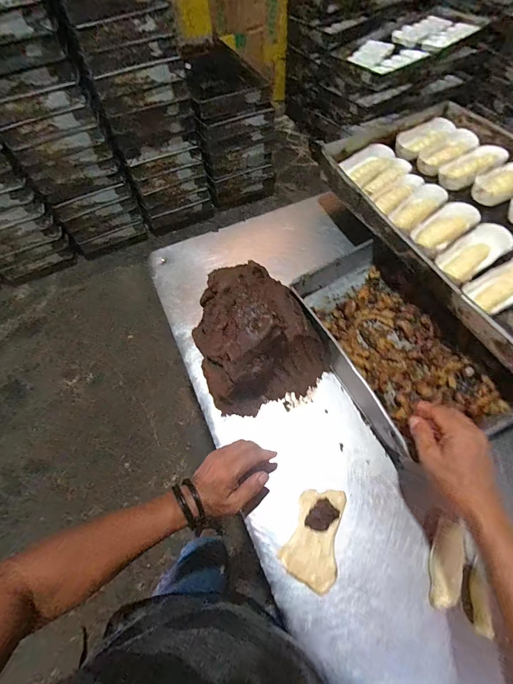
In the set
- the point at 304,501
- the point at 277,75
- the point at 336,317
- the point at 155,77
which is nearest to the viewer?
the point at 304,501

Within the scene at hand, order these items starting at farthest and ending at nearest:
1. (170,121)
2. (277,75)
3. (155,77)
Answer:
1. (277,75)
2. (170,121)
3. (155,77)

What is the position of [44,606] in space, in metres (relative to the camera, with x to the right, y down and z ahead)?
(-0.206, 0.257, 0.317)

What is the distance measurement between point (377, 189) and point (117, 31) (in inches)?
43.67

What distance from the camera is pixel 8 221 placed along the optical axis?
4.890 ft

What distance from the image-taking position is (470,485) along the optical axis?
0.34 meters

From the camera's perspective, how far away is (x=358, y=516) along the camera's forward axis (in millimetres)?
465

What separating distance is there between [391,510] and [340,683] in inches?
8.15

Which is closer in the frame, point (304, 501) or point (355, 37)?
point (304, 501)

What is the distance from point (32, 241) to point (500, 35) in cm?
262.4

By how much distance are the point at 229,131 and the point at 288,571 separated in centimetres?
170.5

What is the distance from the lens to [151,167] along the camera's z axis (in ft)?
4.99

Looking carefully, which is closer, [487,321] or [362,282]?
[487,321]

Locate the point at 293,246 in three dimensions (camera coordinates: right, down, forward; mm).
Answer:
(82, -212, 724)

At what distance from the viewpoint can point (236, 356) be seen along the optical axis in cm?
48.8

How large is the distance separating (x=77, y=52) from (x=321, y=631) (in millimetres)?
1662

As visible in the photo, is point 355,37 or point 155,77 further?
point 355,37

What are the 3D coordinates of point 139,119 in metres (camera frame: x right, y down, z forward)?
(-0.477, -0.905, 1.328)

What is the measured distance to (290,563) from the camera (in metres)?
0.44

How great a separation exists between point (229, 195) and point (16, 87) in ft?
3.17

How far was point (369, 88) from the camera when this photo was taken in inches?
63.41

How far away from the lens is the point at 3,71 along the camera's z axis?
1.04 m

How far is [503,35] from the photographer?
5.541 feet
